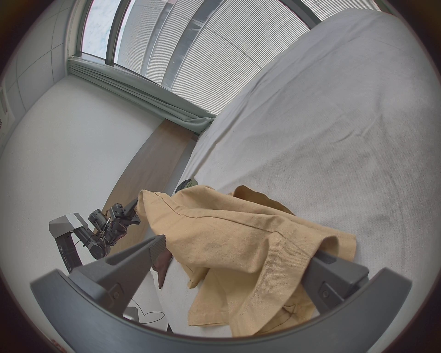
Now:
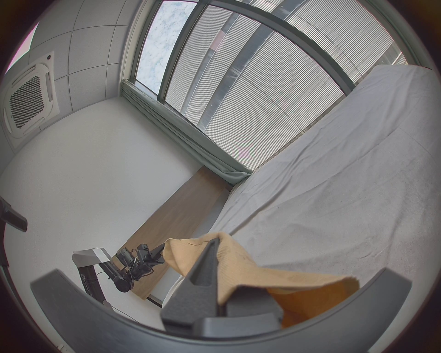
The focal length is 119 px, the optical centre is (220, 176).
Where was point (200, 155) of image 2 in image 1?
[158, 108]
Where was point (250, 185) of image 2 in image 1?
[213, 127]
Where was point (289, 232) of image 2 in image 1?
[242, 147]
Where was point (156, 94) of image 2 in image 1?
[104, 58]
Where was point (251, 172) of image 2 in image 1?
[215, 116]
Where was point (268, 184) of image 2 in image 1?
[227, 118]
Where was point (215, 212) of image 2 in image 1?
[183, 164]
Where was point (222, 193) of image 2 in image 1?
[188, 144]
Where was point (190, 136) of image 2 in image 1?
[144, 90]
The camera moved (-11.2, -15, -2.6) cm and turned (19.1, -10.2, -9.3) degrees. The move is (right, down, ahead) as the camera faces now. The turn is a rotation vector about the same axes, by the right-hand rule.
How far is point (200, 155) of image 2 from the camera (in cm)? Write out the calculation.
Match in image 1: (158, 108)
Lens distortion: too large to triangulate
Depth by eye ≈ 140.5 cm
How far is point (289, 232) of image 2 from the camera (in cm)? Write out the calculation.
Match in image 1: (242, 147)
Lens distortion: too large to triangulate
Depth by eye ≈ 35.6 cm
